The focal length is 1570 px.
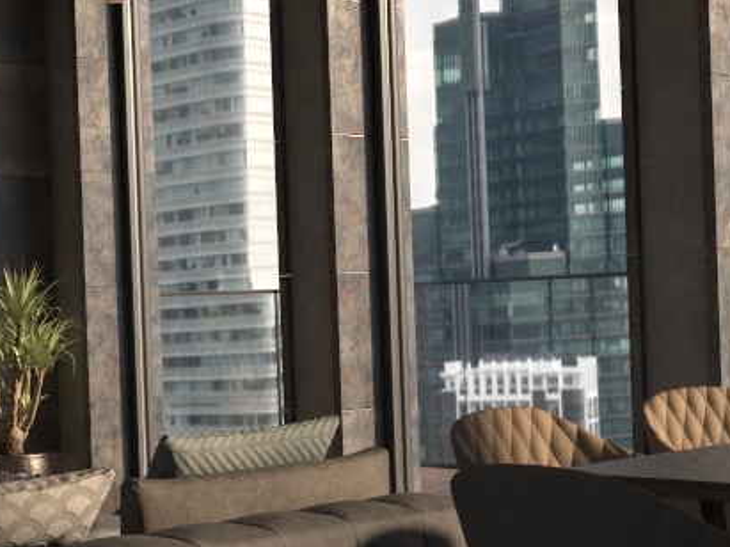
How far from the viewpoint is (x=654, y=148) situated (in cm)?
565

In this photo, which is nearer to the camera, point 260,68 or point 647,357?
point 647,357

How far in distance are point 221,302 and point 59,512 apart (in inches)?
187

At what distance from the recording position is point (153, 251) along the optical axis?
823 centimetres

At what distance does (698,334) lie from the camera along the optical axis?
5.52m

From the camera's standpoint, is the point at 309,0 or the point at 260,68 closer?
the point at 309,0

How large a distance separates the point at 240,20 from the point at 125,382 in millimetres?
2030

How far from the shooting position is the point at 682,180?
5.56m

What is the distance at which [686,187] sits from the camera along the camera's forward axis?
5550 millimetres

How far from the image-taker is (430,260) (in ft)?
22.3

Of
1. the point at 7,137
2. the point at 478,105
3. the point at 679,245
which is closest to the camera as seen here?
the point at 679,245

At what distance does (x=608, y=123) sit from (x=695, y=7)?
2.38 feet

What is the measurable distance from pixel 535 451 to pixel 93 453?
536 centimetres

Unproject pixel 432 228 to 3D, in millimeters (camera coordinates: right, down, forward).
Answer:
(291, -194, 6796)

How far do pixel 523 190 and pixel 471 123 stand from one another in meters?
0.40

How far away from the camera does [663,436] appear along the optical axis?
3.44 metres

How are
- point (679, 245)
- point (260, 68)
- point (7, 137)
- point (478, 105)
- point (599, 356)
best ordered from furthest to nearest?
point (7, 137), point (260, 68), point (478, 105), point (599, 356), point (679, 245)

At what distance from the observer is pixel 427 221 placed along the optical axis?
6815 millimetres

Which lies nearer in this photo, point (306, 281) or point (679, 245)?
point (679, 245)

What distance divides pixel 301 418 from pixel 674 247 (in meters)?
2.12

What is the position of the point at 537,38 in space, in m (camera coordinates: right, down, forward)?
(0.69, -0.95, 6.37)

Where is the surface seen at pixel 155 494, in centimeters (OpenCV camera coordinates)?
(-45, 48, 337)

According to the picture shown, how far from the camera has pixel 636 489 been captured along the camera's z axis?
6.11 feet
